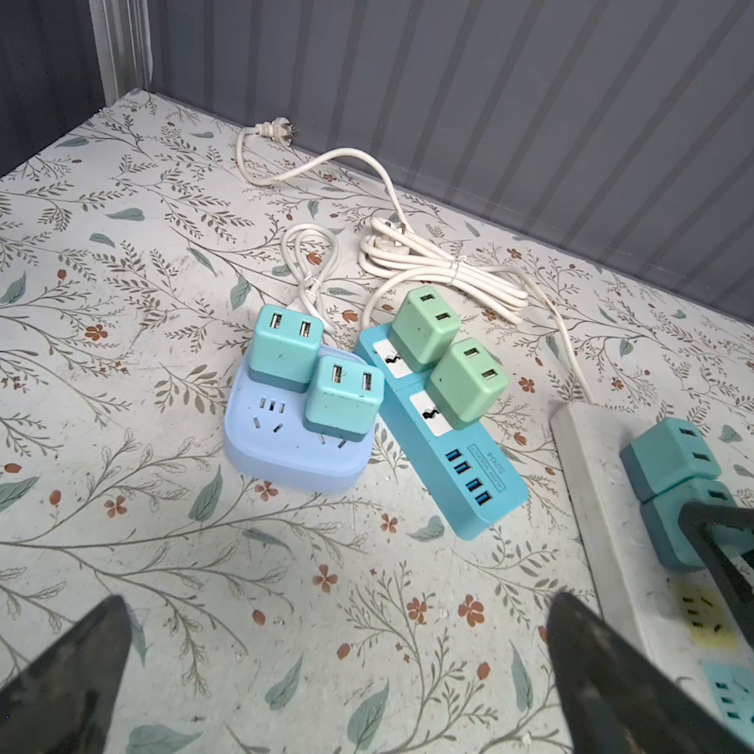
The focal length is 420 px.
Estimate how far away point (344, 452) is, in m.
0.269
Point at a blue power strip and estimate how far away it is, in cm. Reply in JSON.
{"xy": [469, 475], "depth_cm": 28.1}
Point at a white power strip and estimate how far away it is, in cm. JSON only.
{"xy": [665, 608], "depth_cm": 26.0}
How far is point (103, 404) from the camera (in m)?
0.280
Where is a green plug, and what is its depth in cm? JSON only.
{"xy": [426, 323], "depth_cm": 29.1}
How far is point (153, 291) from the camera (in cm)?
34.5
